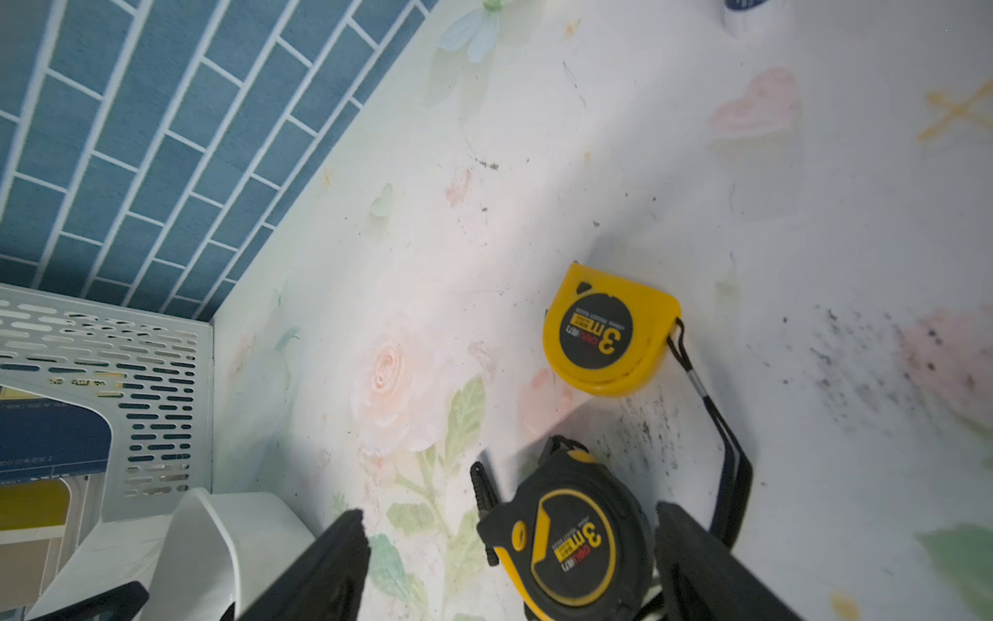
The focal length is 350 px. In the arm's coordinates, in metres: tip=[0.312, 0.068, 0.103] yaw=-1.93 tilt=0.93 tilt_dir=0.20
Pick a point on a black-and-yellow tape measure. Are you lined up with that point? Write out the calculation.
Black-and-yellow tape measure: pixel (570, 537)
Going straight down, the gripper lands at: (594, 492)
Error right in the picture ≈ -0.010 m
Error up in the picture ≈ -0.018 m
Picture right, in the arm's axes = (cos(yaw), sin(yaw)) = (cos(-1.93), sin(-1.93)) = (-0.352, -0.936)
Picture up, in the arm's axes = (-sin(yaw), cos(yaw)) = (0.936, -0.352)
Move = error right × picture right + error up × picture up = -0.010 × (-0.352, -0.936) + (-0.018) × (0.936, -0.352) = (-0.013, 0.016) m
Target = tip + move = (0.312, 0.068) + (-0.013, 0.016) = (0.299, 0.084) m
Length of the move = √((-0.013)² + 0.016²) = 0.021 m
Lined up (within 0.02 m)? 0.021 ≥ 0.02, so no
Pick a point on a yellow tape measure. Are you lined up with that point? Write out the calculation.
Yellow tape measure: pixel (607, 334)
Going straight down, the gripper lands at: (594, 492)
Error right in the picture ≈ 0.010 m
Error up in the picture ≈ 0.062 m
Picture right, in the arm's axes = (cos(yaw), sin(yaw)) = (cos(-1.93), sin(-1.93)) = (-0.352, -0.936)
Picture up, in the arm's axes = (-sin(yaw), cos(yaw)) = (0.936, -0.352)
Move = error right × picture right + error up × picture up = 0.010 × (-0.352, -0.936) + 0.062 × (0.936, -0.352) = (0.055, -0.031) m
Target = tip + move = (0.312, 0.068) + (0.055, -0.031) = (0.367, 0.037) m
Length of the move = √(0.055² + (-0.031)²) = 0.063 m
Lined up (within 0.02 m)? 0.063 ≥ 0.02, so no
